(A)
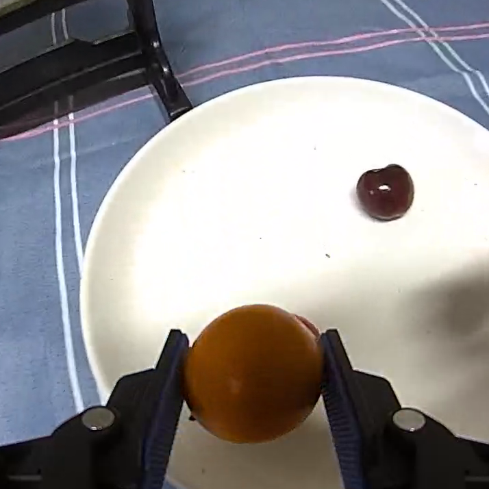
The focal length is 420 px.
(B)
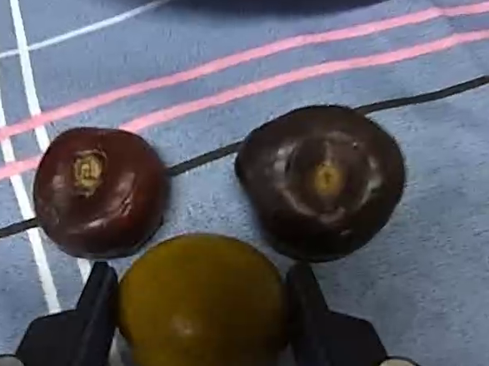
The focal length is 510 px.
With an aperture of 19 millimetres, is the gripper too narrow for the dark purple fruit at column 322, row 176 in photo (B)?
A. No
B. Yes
B
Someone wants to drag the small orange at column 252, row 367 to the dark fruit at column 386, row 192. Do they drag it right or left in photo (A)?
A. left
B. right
B
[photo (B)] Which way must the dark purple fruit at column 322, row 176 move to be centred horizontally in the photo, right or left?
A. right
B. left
B
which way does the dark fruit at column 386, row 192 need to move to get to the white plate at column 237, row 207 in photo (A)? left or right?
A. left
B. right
A
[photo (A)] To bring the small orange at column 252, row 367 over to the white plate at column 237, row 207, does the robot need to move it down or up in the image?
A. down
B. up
B
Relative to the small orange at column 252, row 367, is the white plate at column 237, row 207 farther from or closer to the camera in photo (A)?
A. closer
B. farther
B
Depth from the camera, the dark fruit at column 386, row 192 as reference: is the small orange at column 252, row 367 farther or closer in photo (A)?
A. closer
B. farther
A
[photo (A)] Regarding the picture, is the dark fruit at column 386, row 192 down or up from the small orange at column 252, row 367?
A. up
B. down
A
